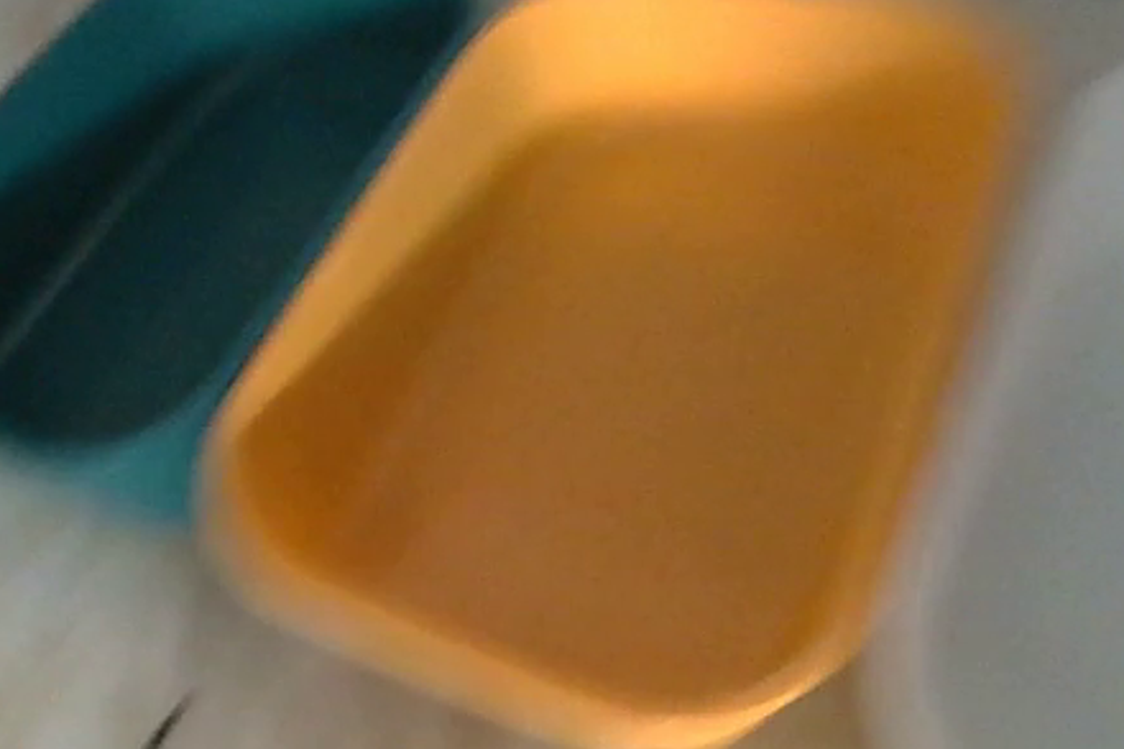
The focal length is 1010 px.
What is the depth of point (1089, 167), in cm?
27.3
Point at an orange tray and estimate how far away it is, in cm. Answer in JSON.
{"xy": [565, 451], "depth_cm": 31.0}
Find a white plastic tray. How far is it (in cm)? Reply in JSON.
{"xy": [1058, 642], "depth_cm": 25.0}
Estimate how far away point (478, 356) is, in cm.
33.5
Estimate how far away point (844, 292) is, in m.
0.32
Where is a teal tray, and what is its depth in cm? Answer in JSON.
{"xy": [72, 287], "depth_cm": 39.8}
